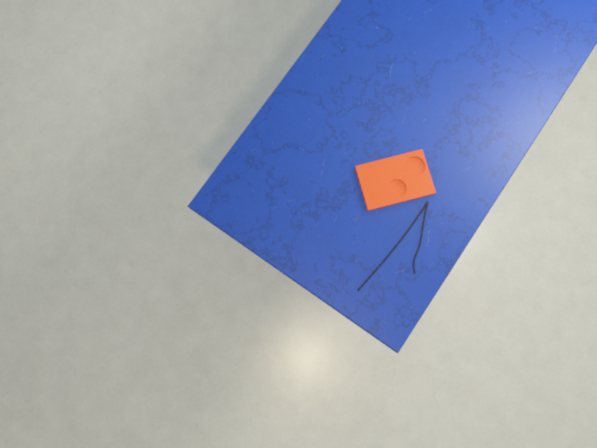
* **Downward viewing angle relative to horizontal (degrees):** 80
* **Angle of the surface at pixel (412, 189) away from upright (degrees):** 90
